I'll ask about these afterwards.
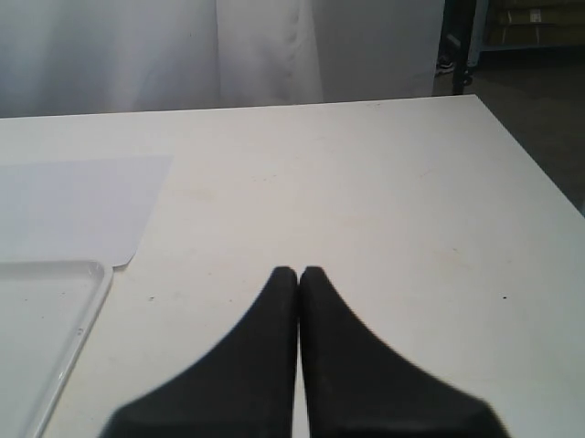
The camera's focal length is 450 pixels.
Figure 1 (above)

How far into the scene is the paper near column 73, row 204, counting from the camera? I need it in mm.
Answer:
482
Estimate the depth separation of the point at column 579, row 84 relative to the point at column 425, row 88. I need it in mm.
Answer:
1977
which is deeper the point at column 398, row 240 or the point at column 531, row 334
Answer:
point at column 398, row 240
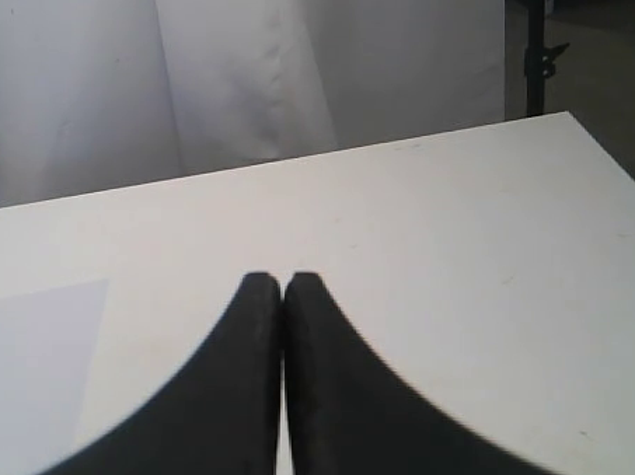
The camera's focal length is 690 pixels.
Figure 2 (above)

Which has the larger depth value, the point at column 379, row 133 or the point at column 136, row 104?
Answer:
point at column 379, row 133
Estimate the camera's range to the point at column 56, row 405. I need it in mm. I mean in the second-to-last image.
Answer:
289
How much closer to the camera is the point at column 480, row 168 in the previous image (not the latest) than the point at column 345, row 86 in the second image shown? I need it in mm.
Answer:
352
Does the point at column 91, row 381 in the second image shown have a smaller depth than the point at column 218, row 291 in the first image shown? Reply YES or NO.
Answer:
NO.
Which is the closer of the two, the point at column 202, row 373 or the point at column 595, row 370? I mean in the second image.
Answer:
point at column 202, row 373
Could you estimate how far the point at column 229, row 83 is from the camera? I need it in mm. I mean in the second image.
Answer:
780
